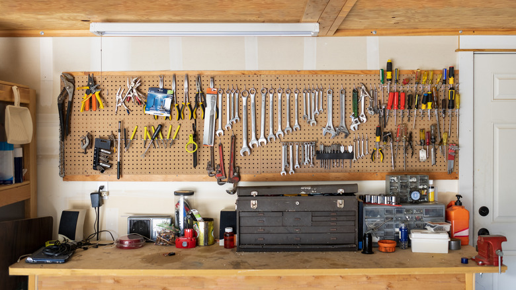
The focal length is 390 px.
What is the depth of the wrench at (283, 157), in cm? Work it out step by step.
Edge pixels: (283, 142), (283, 175)
True span across the view ≈ 21.3 cm
Span in the image = 175 − 142 = 33 px
Distance from the camera = focal length × true span ÷ span in the image = 390 × 21.3 ÷ 33 = 251.7 cm
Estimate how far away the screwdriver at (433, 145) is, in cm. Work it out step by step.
Edge pixels: (433, 124), (433, 165)
True span across the view ≈ 26.9 cm
Span in the image = 165 − 124 = 41 px
Distance from the camera = focal length × true span ÷ span in the image = 390 × 26.9 ÷ 41 = 255.9 cm
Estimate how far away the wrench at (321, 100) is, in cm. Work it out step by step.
Edge pixels: (321, 84), (321, 113)
True span across the view ≈ 19.2 cm
Span in the image = 113 − 84 = 29 px
Distance from the camera = focal length × true span ÷ span in the image = 390 × 19.2 ÷ 29 = 258.2 cm
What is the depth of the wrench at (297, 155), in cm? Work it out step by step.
Edge pixels: (297, 142), (297, 168)
True span across the view ≈ 17.2 cm
Span in the image = 168 − 142 = 26 px
Distance from the camera = focal length × true span ÷ span in the image = 390 × 17.2 ÷ 26 = 258.0 cm
